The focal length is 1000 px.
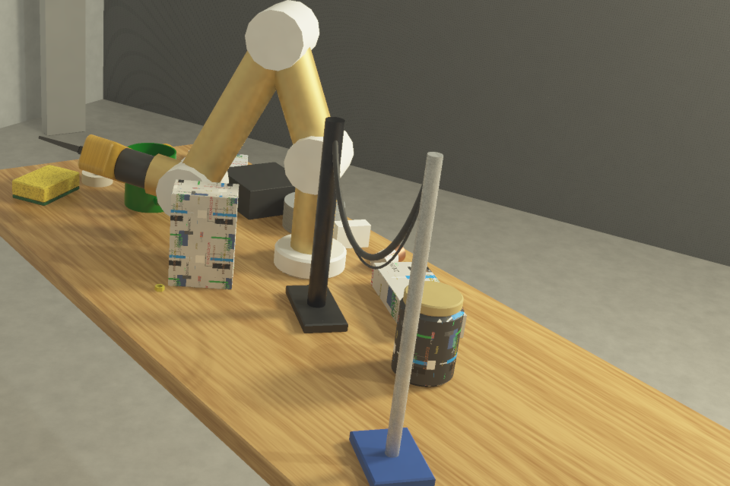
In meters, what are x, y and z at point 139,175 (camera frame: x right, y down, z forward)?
(-0.364, -0.109, 1.608)

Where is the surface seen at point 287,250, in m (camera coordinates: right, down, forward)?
(-0.126, 0.012, 1.604)

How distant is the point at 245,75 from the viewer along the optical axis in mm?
1508

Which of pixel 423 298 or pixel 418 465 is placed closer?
pixel 418 465

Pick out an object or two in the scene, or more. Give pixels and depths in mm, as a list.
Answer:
- sponge (46, 184): 1750 mm

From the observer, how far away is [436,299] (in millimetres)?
1300

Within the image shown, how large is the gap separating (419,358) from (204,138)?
519 millimetres

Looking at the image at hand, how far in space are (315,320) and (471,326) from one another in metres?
0.242

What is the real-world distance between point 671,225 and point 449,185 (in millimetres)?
962

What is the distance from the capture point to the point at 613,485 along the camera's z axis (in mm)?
1173

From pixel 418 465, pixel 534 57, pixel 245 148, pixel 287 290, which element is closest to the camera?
pixel 418 465

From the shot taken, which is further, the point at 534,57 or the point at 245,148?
the point at 245,148

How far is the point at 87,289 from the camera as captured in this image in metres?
1.479

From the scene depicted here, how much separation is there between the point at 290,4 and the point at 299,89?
0.131 metres

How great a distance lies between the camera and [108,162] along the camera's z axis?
1.585 m

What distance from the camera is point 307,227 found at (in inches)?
62.23

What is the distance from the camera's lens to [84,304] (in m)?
1.463

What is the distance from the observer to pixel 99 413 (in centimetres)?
256.3
